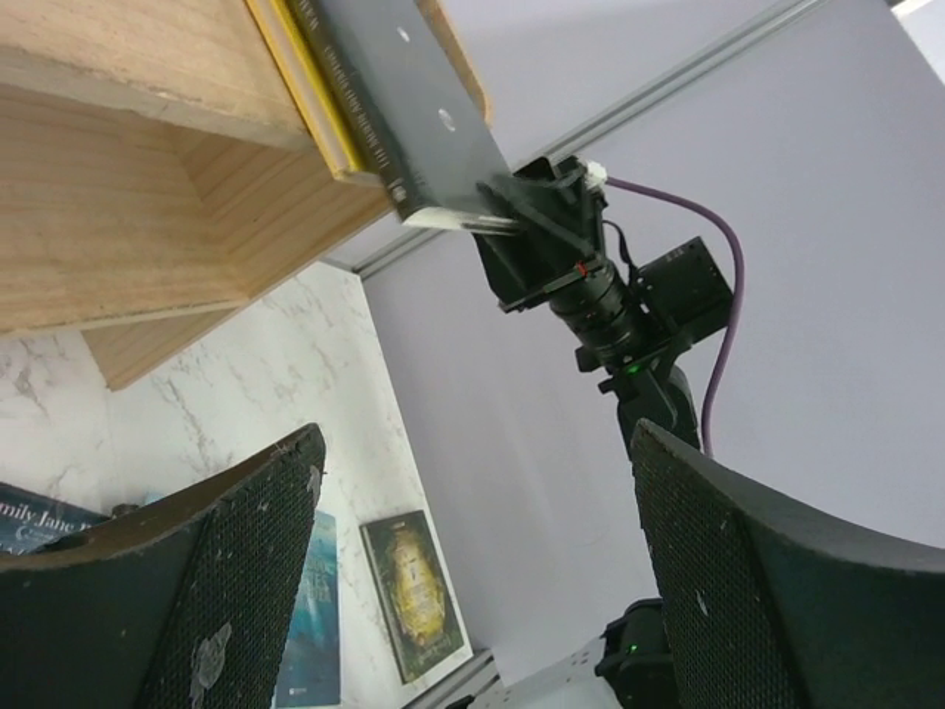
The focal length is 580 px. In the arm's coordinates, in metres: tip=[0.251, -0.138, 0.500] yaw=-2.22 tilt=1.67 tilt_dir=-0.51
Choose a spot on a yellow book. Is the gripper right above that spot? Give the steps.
Yellow book: pixel (303, 77)
Spot straight below the gripper: left of the image
Error right in the image ≈ -0.077 m (as if seen from straight overhead; perspective puts the point's pixel right of the landing spot)
Error up in the image ≈ 0.195 m
Image right, in the arm's axes = (cos(yaw), sin(yaw)) = (cos(-2.22), sin(-2.22)) = (-0.605, -0.797)
Image up, in the arm's axes = (-sin(yaw), cos(yaw)) = (0.797, -0.605)
Move = error right × image right + error up × image up = -0.077 × (-0.605, -0.797) + 0.195 × (0.797, -0.605) = (0.202, -0.057) m
Goal = tip + move = (0.251, -0.138) + (0.202, -0.057) = (0.453, -0.195) m
Distance to move = √(0.202² + (-0.057)²) = 0.210 m
Lined up (within 0.02 m)? 0.210 ≥ 0.02, so no
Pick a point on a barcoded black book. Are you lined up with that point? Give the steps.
Barcoded black book: pixel (424, 136)
Spot straight below the gripper: left of the image
Error right in the image ≈ -0.018 m (as if seen from straight overhead; perspective puts the point's pixel right of the landing spot)
Error up in the image ≈ 0.202 m
Image right, in the arm's axes = (cos(yaw), sin(yaw)) = (cos(-2.22), sin(-2.22)) = (-0.605, -0.797)
Image up, in the arm's axes = (-sin(yaw), cos(yaw)) = (0.797, -0.605)
Move = error right × image right + error up × image up = -0.018 × (-0.605, -0.797) + 0.202 × (0.797, -0.605) = (0.172, -0.108) m
Goal = tip + move = (0.251, -0.138) + (0.172, -0.108) = (0.423, -0.246) m
Distance to move = √(0.172² + (-0.108)²) = 0.203 m
Lined up (within 0.02 m)? 0.203 ≥ 0.02, so no
